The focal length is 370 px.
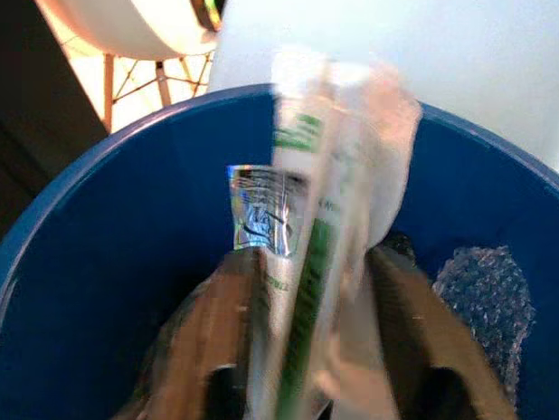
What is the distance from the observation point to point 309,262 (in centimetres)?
9.2

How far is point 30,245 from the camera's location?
0.163 metres

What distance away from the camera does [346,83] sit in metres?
0.098

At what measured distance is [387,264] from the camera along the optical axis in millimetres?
88

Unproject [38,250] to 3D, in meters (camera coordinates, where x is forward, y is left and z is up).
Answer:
(0.166, 0.109, -0.018)

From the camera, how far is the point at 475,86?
25.6 cm

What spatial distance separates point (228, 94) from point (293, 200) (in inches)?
6.63

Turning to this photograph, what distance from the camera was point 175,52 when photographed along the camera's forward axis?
719mm

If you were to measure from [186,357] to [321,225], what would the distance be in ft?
0.145

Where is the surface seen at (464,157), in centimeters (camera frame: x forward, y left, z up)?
(22.0, -11.2, 3.2)

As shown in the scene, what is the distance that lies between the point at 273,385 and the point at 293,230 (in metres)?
0.039

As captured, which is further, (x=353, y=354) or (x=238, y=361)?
(x=353, y=354)

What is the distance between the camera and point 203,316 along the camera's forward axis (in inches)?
2.91

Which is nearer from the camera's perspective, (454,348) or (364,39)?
(454,348)

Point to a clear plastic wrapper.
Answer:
(323, 257)

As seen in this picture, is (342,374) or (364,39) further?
(364,39)

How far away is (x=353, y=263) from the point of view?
0.309 ft

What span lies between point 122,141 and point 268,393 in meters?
0.168
